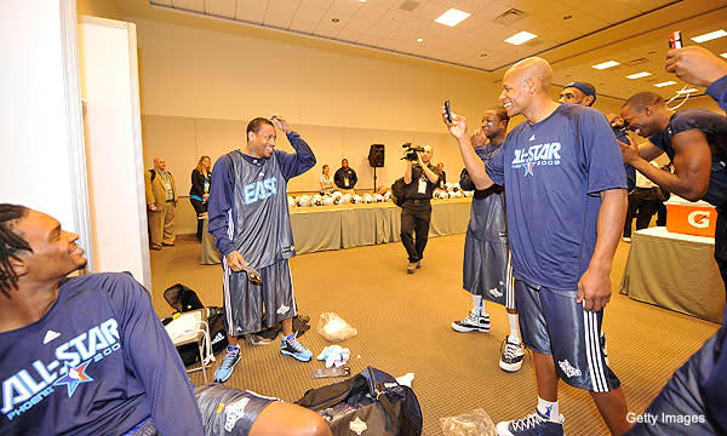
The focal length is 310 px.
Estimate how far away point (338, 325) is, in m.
2.725
